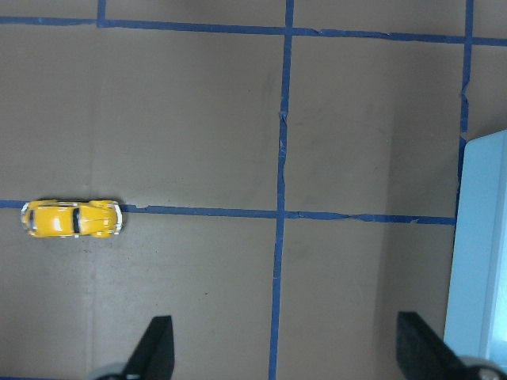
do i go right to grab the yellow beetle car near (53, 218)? no
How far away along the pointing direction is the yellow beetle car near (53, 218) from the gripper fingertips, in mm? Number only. 294
